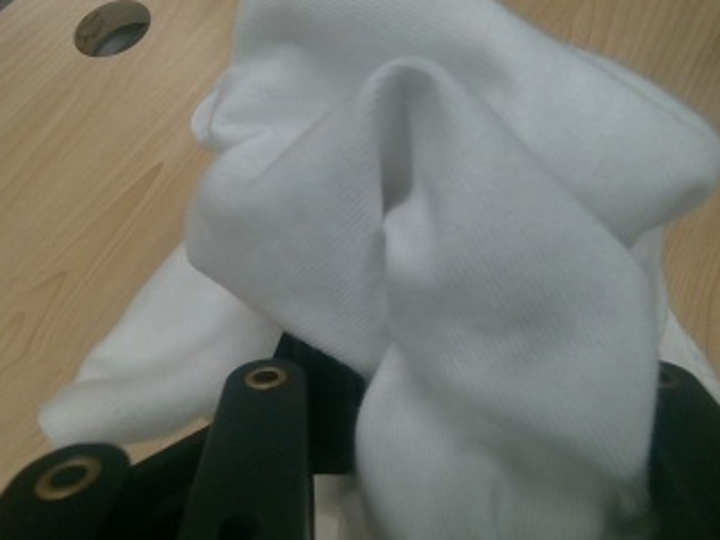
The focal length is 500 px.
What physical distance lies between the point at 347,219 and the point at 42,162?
27.2 cm

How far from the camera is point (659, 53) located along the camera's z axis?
0.25m

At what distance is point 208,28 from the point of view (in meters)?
0.30

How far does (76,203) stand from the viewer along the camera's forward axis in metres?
0.26

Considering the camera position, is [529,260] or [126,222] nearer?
[529,260]

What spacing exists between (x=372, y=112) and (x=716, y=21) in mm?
290

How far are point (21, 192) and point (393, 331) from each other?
27.4 centimetres

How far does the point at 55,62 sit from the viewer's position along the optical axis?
0.31 metres

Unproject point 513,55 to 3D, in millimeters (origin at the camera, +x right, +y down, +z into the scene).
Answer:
(22, -31, 69)

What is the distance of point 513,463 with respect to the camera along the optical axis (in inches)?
2.64

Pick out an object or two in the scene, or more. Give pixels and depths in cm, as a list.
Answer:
- bunched white cloth (468, 258): 6.1 cm

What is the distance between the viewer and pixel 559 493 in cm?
6.6

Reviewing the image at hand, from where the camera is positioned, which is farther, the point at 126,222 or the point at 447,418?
the point at 126,222

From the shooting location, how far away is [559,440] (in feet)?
0.20

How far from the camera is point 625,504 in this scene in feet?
0.21

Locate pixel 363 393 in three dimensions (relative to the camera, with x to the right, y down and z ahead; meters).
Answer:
(0.001, 0.020, 0.080)

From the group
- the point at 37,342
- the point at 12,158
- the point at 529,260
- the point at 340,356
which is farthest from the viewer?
the point at 12,158

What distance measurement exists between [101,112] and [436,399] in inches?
11.35
